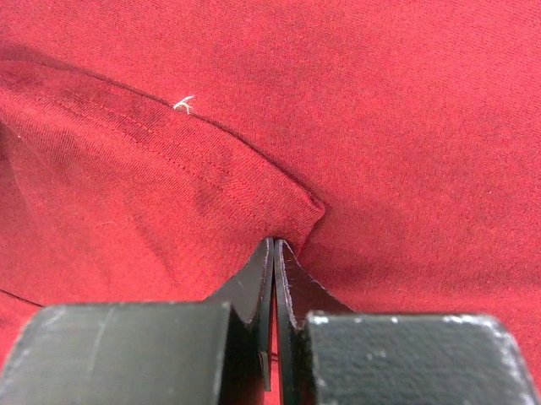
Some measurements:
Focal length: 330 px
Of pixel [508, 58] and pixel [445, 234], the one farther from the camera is pixel [445, 234].
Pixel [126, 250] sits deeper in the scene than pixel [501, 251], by 3.4cm.
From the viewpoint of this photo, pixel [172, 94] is 13.5cm away.
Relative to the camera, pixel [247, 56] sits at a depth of 12.4cm.
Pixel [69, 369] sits 3.0cm from the camera.
